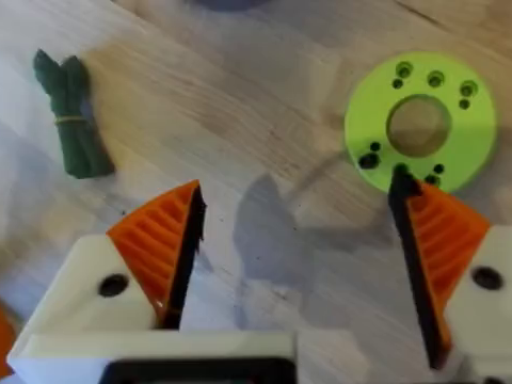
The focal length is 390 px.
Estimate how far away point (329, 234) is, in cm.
27.7
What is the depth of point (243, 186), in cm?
29.0
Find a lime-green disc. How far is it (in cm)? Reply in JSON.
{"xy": [420, 121], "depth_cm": 25.6}
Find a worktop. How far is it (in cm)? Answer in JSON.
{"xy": [262, 139], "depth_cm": 28.7}
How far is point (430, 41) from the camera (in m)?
0.259
